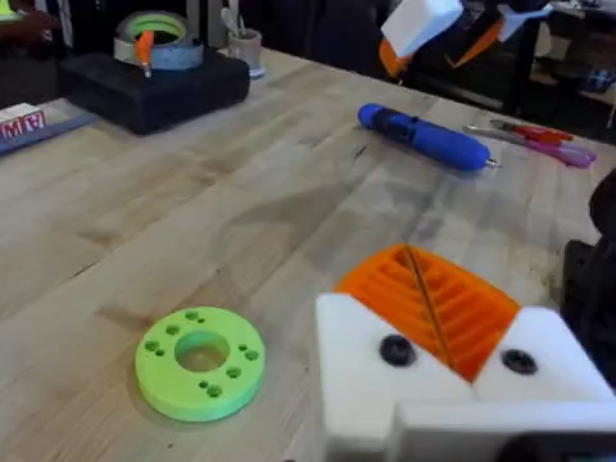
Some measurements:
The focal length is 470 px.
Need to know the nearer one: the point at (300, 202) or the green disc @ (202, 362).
the green disc @ (202, 362)

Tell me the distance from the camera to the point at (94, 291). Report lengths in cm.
about 37.9 centimetres

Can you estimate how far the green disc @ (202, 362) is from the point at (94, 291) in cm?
about 11.8 centimetres

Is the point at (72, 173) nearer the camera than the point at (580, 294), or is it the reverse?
the point at (580, 294)

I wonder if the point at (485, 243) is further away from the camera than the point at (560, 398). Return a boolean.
true

